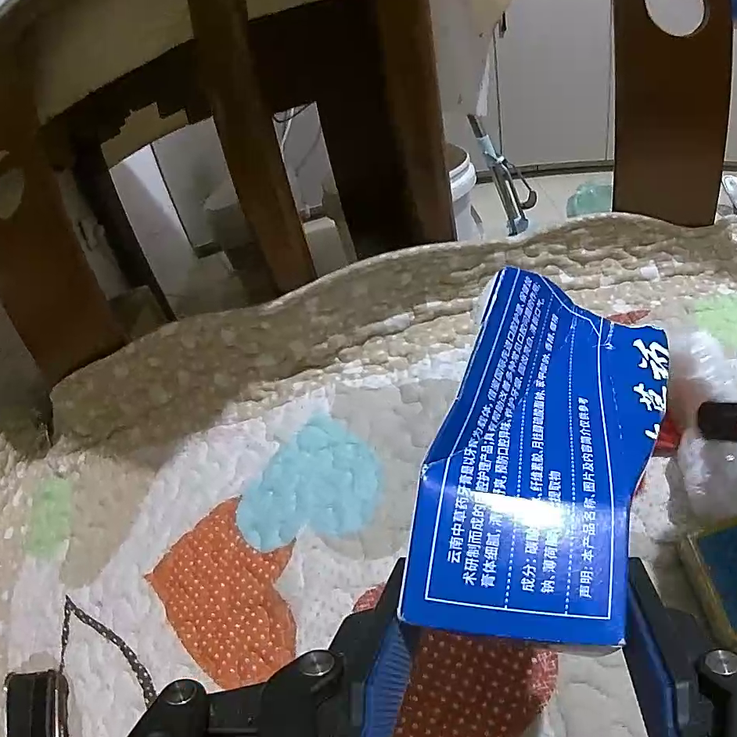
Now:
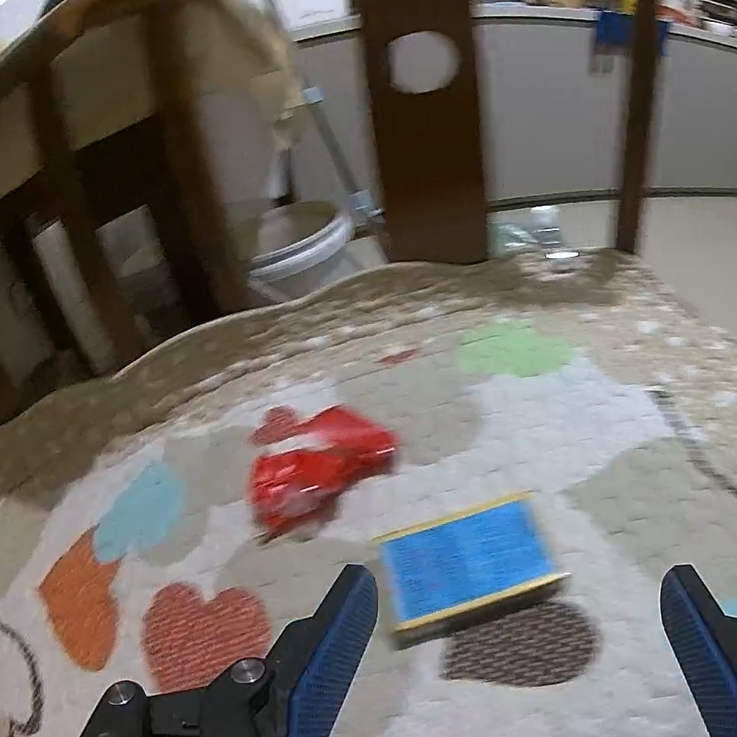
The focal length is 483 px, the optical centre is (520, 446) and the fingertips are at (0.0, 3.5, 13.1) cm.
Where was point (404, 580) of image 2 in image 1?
[733, 581]
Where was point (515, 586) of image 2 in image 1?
out of view
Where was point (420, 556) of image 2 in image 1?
out of view
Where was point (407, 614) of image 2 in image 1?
out of view
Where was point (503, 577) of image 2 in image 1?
out of view
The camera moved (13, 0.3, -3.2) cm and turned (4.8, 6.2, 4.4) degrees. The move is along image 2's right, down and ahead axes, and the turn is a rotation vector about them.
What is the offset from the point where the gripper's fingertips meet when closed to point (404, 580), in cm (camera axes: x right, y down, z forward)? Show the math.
Match in image 1: (733, 581)
Lens distortion: too large to triangulate
Estimated depth ≈ 22.0 cm
Right of the camera ≈ -5.6 cm
Down from the camera ≈ 6.4 cm
From the fingertips = (right, down, depth) - fingertips = (-5.6, 6.4, 22.0) - (0.0, 3.5, 13.1) = (-5.6, 2.9, 8.9) cm
Is that point where the fingertips would close? no
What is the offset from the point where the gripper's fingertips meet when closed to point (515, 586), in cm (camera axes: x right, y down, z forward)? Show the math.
Match in image 1: out of view, so can't triangulate
Estimated depth ≈ 21.9 cm
Right of the camera ≈ -0.2 cm
Down from the camera ≈ 6.6 cm
From the fingertips = (right, down, depth) - fingertips = (-0.2, 6.6, 21.9) - (0.0, 3.5, 13.1) = (-0.2, 3.1, 8.8) cm
Is that point where the fingertips would close? no
